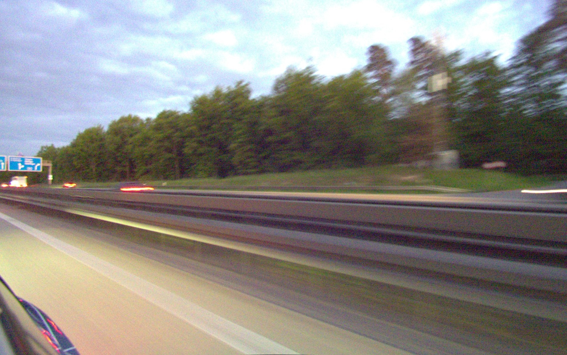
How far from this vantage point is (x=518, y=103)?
172ft

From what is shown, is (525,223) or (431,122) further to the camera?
(431,122)

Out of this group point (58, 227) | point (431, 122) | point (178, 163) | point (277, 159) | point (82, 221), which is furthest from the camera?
point (178, 163)

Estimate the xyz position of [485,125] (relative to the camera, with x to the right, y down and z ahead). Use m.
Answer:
(36.88, -8.81, 52.51)

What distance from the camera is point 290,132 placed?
45657 mm

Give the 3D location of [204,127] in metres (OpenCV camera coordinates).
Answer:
(-17.73, -11.17, 70.04)

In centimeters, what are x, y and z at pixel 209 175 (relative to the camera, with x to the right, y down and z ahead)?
(-1502, -19, 6323)

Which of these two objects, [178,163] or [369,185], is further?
[178,163]

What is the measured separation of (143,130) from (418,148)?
7061 cm

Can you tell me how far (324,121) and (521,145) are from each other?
36621mm

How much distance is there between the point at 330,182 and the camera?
36254 mm

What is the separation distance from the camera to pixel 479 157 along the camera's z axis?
50.8 meters

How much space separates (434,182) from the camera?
29.5 metres

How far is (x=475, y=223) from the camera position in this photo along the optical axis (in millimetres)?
2529

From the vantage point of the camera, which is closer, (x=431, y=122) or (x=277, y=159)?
(x=431, y=122)

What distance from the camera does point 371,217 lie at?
10.3 ft

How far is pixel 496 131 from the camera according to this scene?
51.6 m

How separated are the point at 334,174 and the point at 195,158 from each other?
139 feet

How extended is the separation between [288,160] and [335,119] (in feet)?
30.9

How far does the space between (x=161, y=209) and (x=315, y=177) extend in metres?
30.5

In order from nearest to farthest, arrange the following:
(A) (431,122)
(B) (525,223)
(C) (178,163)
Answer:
(B) (525,223) < (A) (431,122) < (C) (178,163)

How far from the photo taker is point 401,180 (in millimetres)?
30950

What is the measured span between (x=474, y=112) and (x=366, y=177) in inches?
1599
